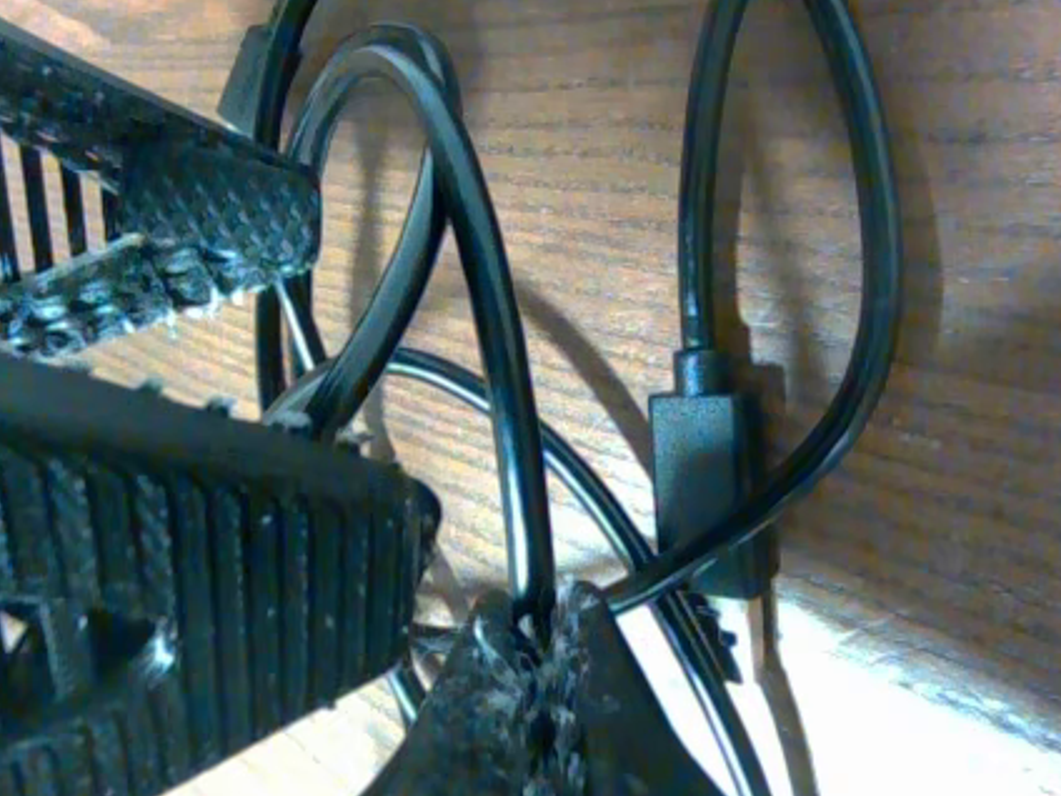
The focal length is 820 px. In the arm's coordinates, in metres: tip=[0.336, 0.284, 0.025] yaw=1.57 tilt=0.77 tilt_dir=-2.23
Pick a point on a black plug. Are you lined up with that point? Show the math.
Black plug: at (704, 436)
Going straight down, the gripper lands at: (649, 619)
Gap right in the image: about 0.013 m
Gap up in the image: about 0.028 m
Image right, in the arm's axes = (cos(yaw), sin(yaw)) = (cos(1.57), sin(1.57)) = (0.001, 1.000)
Image up, in the arm's axes = (-sin(yaw), cos(yaw)) = (-1.000, 0.001)
Move = gap right * image right + gap up * image up = 0.013 * (0.001, 1.000) + 0.028 * (-1.000, 0.001) = (-0.028, 0.013) m
Goal = tip + move = (0.336, 0.284) + (-0.028, 0.013) = (0.308, 0.297) m
Length of the move = sqrt((-0.028)^2 + 0.013^2) = 0.031 m
Lined up (within 0.02 m)? 0.031 >= 0.02, so no
